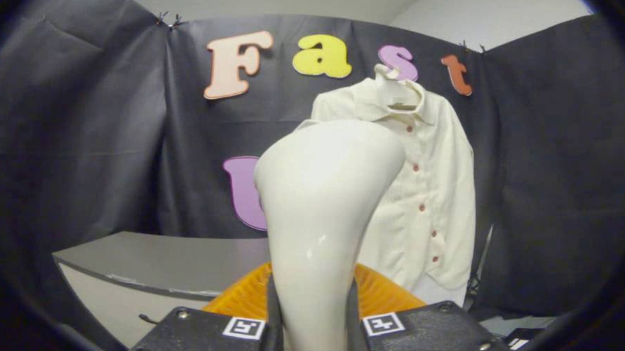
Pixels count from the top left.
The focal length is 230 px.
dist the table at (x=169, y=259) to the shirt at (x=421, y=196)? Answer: ~0.526m
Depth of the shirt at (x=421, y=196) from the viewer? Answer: ~0.453m
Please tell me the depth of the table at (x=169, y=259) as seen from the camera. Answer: ~0.338m
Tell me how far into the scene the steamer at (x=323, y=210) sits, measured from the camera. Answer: ~0.104m
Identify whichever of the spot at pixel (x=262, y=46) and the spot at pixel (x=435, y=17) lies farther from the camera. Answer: The spot at pixel (x=435, y=17)
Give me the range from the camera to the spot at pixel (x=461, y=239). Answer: ~0.457m
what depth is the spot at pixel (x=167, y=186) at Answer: ~0.630m
